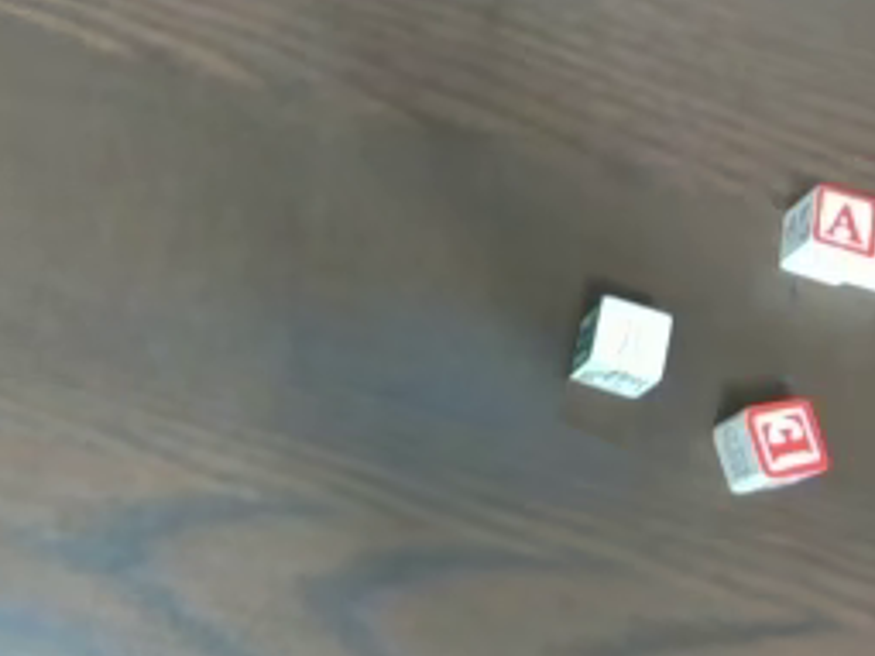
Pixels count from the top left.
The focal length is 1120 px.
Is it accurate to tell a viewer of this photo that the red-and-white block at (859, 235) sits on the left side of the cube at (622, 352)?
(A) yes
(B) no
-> (B) no
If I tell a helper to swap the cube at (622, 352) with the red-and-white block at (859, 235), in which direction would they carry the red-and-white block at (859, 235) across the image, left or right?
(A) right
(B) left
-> (B) left
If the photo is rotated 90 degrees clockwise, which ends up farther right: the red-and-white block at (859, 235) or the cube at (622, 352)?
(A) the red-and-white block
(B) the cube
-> (A) the red-and-white block
